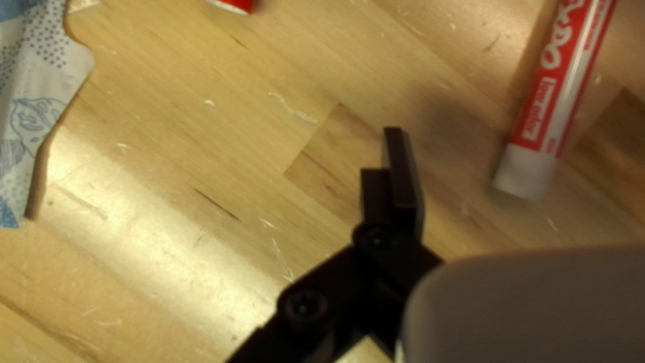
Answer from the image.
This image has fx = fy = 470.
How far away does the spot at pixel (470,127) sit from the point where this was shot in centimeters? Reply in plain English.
17.2 centimeters from the camera.
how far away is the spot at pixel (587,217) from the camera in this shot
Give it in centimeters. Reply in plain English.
Depth: 17.6 centimeters.
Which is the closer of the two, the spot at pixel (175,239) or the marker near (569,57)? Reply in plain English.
That would be the marker near (569,57).
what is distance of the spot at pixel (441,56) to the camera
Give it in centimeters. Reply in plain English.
Maybe 16.8 centimeters.
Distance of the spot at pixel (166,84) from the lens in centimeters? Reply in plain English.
Around 17.2 centimeters.
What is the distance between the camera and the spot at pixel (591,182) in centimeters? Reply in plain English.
About 17.4 centimeters from the camera.
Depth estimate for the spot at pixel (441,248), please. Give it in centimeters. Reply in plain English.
I'd say 18.0 centimeters.
